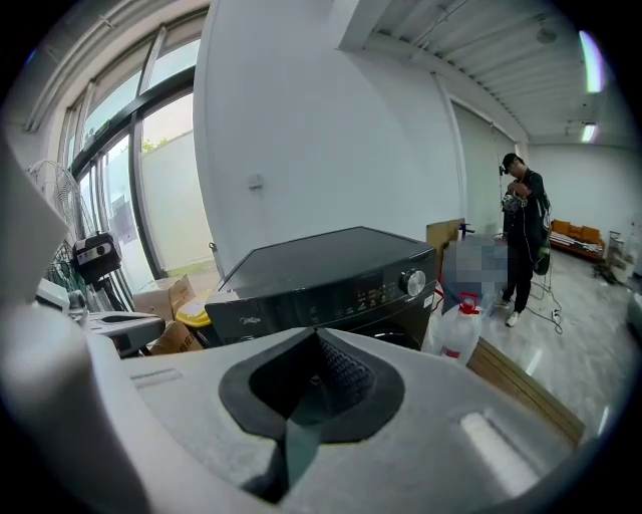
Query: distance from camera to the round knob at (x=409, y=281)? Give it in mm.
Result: 311 millimeters
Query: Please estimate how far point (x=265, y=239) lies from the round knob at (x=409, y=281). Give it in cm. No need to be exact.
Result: 88 centimeters
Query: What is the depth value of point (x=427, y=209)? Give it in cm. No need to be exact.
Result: 114 centimeters
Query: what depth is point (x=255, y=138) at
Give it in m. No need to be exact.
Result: 0.78 meters
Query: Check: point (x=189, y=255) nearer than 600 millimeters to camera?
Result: no
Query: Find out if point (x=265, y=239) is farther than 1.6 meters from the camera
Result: no
